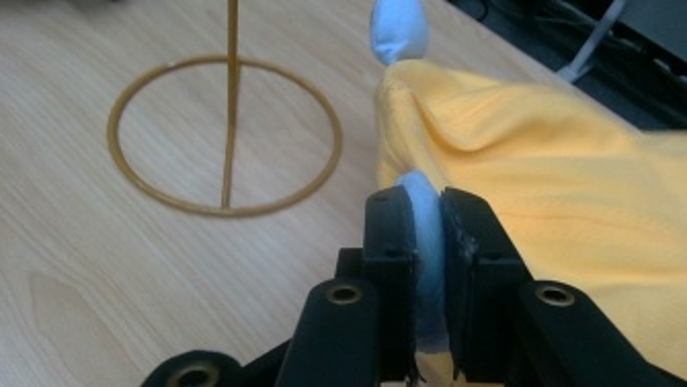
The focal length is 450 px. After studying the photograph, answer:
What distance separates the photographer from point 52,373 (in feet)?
0.718

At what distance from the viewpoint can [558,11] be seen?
1.876 metres

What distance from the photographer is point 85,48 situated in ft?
1.181

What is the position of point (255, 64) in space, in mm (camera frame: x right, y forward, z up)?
(-73, 384, 108)

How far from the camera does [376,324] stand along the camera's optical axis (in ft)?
0.210

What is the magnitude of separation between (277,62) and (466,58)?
19.7 centimetres

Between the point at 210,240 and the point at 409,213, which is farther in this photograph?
the point at 210,240

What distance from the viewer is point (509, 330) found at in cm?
7.5

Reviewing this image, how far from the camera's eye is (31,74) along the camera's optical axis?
334 mm

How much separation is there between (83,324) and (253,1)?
13.03 inches

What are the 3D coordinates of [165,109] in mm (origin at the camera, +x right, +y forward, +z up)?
(-128, 335, 61)

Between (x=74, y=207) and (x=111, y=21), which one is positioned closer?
(x=74, y=207)

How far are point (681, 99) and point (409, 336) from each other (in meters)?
2.084

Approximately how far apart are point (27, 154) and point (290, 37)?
22.7 cm

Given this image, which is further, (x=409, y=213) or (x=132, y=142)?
(x=132, y=142)

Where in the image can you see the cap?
[603, 195]

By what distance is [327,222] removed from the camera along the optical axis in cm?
29.8

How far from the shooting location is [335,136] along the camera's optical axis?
34.8cm
